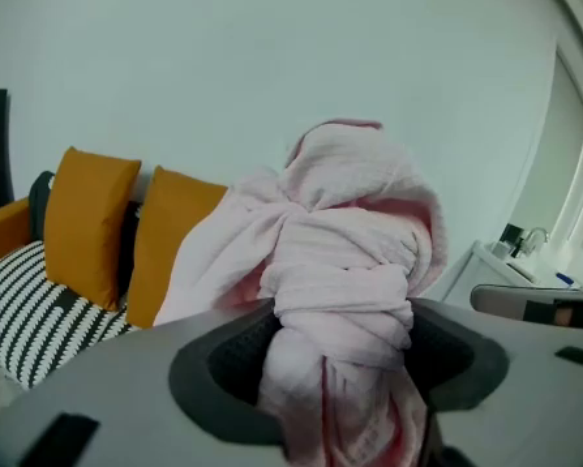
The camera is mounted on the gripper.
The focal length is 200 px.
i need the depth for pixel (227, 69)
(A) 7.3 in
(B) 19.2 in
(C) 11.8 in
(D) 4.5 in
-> (B)
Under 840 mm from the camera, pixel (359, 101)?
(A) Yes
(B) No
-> (A)
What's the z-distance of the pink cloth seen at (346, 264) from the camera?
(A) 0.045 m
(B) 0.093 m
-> (B)
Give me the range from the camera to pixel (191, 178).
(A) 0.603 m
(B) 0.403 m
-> (A)
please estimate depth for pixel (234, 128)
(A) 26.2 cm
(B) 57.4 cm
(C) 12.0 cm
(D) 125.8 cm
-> (B)
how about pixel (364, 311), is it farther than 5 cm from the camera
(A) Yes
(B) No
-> (A)
